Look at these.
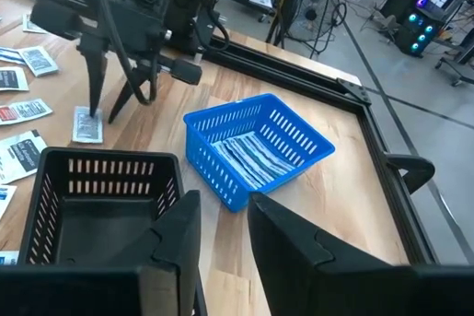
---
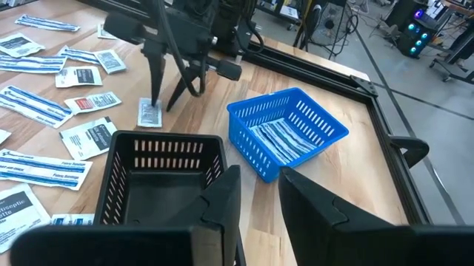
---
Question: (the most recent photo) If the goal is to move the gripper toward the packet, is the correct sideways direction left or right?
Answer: left

